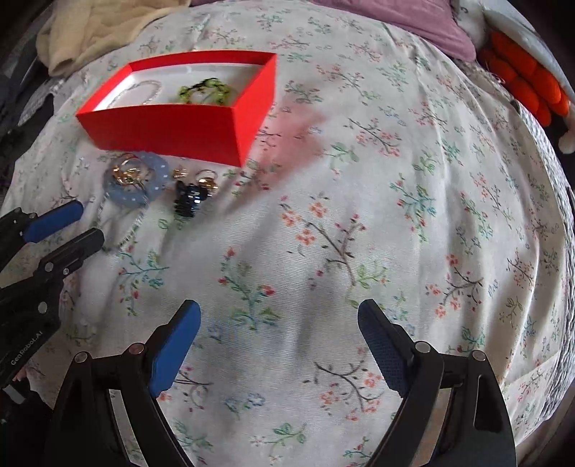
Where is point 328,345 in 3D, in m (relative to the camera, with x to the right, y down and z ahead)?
(0.027, 0.059, 0.116)

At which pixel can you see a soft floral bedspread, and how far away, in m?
(359,216), 0.141 m

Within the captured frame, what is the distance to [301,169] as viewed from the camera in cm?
14.8

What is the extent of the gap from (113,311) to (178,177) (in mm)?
111

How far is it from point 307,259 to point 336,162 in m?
0.076

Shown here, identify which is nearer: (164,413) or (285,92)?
(164,413)

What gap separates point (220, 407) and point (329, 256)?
115mm

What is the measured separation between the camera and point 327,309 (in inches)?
4.87

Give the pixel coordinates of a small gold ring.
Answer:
[208, 179]

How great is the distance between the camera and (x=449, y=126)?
0.181 meters

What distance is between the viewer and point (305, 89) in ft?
0.617

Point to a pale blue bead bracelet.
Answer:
(157, 179)

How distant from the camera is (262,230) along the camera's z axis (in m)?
0.137

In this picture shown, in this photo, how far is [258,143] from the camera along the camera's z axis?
0.169 metres

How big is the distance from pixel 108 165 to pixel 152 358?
19.0 cm

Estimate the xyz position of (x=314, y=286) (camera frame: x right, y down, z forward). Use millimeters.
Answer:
(20, 26, 129)

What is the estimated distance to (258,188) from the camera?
0.145 m

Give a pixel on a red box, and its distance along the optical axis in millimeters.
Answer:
[173,124], 123 millimeters

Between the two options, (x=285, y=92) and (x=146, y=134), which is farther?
(x=285, y=92)

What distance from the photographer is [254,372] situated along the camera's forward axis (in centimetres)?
11.0

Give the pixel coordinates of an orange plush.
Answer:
(521, 86)
